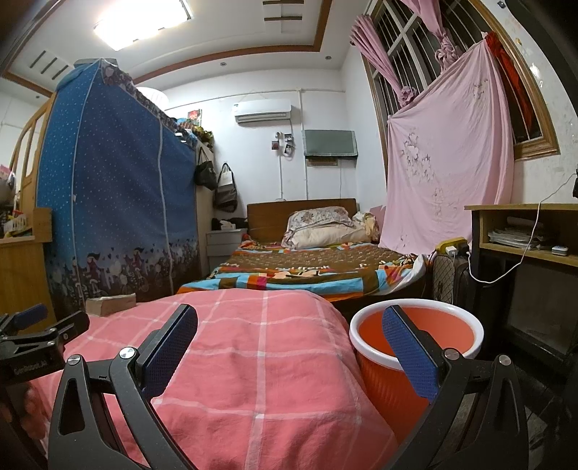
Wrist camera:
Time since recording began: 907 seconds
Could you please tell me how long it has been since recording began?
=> It has been 907 seconds since recording began.
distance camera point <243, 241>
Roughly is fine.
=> 2.5 m.
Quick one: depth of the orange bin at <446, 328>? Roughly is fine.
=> 0.4 m.
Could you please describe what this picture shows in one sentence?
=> It shows a bedroom with a pink-covered surface in front, a bed with a patterned cover behind it, curtains and other furnishings around the room, and dark gripper fingers at the lower edges.
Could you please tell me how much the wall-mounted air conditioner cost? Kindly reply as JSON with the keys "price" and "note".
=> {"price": null, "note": "I'm sorry, the price can't be told from the photo."}
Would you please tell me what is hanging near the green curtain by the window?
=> The curtain is pink, not green.
